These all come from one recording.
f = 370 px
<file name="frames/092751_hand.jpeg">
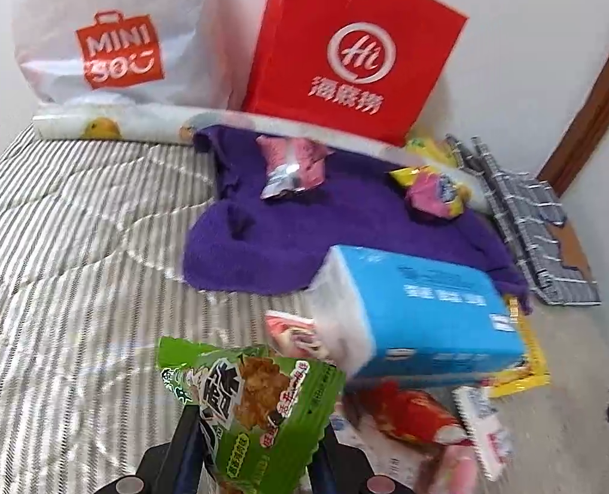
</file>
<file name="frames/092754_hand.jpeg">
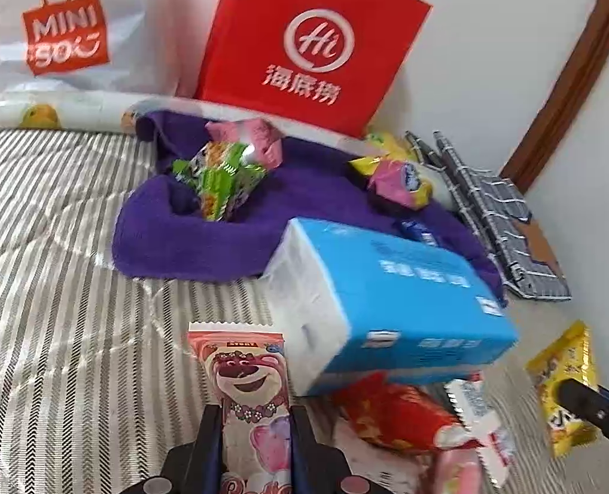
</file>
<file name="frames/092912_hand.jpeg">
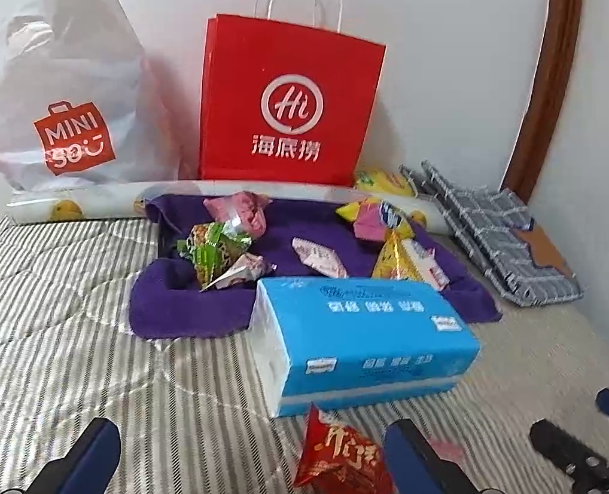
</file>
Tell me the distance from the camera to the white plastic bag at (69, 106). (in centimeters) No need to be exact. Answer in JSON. {"result_cm": 35}
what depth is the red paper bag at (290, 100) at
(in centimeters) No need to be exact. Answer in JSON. {"result_cm": 47}
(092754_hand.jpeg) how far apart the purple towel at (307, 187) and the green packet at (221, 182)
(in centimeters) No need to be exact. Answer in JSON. {"result_cm": 16}
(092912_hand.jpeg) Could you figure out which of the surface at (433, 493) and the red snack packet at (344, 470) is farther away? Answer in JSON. {"result": "red snack packet at (344, 470)"}
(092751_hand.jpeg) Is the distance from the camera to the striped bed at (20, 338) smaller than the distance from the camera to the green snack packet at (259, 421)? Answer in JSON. {"result": false}
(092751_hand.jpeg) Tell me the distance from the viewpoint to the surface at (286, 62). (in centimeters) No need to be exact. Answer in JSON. {"result_cm": 42}
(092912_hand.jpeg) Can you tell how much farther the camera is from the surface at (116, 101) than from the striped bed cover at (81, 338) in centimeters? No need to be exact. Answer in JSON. {"result_cm": 13}
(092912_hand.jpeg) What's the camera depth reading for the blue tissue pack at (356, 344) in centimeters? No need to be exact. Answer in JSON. {"result_cm": 21}
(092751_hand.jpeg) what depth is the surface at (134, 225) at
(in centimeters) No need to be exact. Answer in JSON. {"result_cm": 28}
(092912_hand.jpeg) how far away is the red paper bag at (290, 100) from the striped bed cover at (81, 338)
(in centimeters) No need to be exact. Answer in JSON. {"result_cm": 39}
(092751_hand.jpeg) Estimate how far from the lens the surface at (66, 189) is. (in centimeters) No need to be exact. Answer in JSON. {"result_cm": 29}
